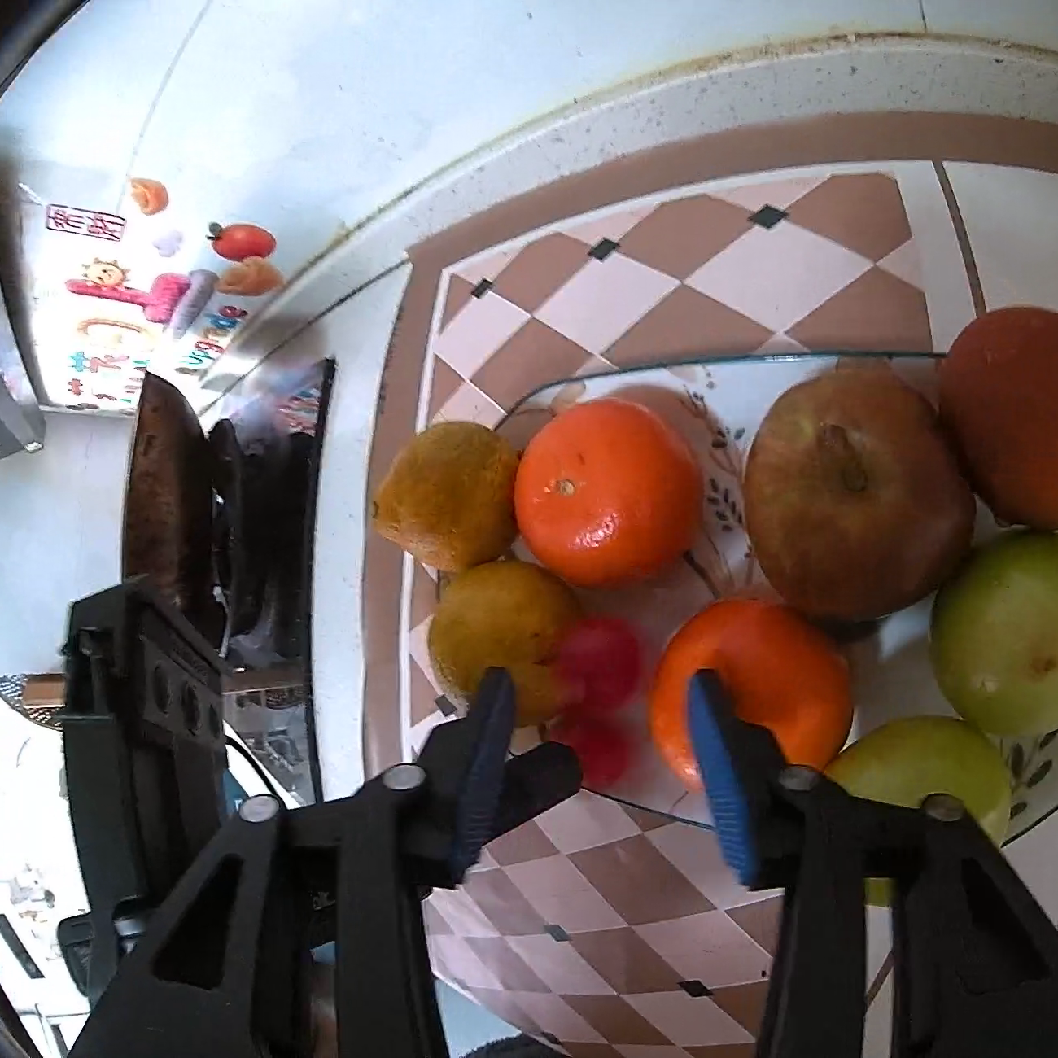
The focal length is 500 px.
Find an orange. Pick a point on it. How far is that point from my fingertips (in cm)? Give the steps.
Where the fingertips would meet: pixel (603, 691), depth ≈ 12.9 cm
Orange: pixel (609, 483), depth ≈ 14.8 cm
Ahead = object depth − fingertip depth = 14.8 − 12.9 = 1.9 cm
Right of the fingertips ≈ 0.2 cm
Down from the fingertips ≈ -5.7 cm
Straight-line distance = √(ahead² + right² + down²) = √(1.9² + 0.2² + (-5.7)²) = 6.0 cm
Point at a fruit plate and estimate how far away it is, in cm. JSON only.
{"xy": [717, 402], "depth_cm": 16.7}
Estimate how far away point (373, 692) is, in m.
0.304
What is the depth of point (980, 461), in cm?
8.9
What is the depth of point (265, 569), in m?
0.373
